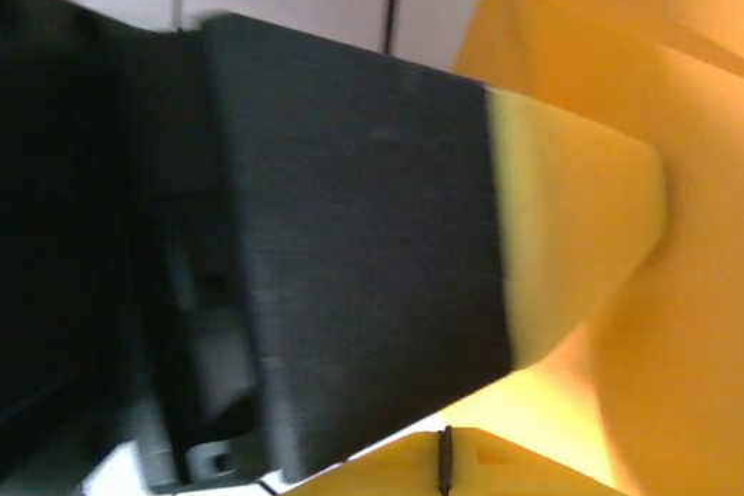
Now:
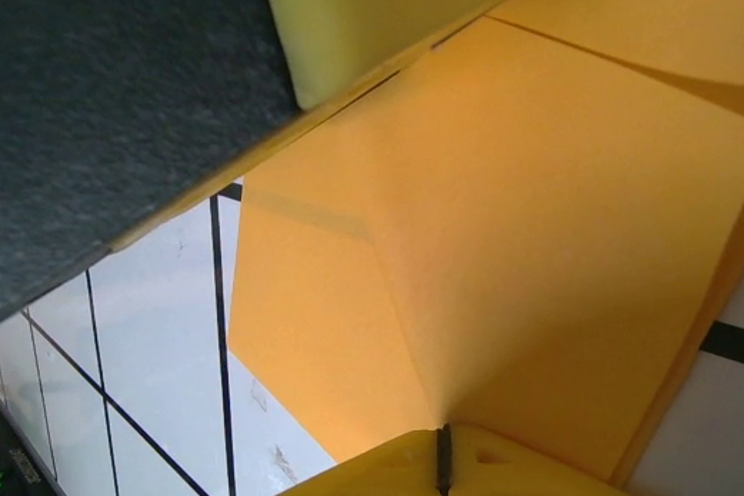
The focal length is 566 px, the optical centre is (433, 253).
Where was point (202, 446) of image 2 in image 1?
hidden
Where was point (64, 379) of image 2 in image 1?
hidden
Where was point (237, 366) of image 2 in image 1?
hidden
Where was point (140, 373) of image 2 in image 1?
hidden
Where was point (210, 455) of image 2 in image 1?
hidden
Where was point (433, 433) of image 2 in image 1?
on the gripper
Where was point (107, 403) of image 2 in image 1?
hidden
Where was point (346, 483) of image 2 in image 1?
on the gripper
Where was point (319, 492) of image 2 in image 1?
on the gripper
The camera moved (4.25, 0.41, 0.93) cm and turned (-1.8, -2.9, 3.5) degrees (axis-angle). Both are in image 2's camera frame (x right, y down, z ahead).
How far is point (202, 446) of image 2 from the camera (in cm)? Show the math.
Match in image 1: hidden, so can't triangulate
Estimated depth ≈ 16.9 cm
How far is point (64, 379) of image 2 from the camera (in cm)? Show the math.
Match in image 1: hidden, so can't triangulate
Estimated depth ≈ 26.2 cm
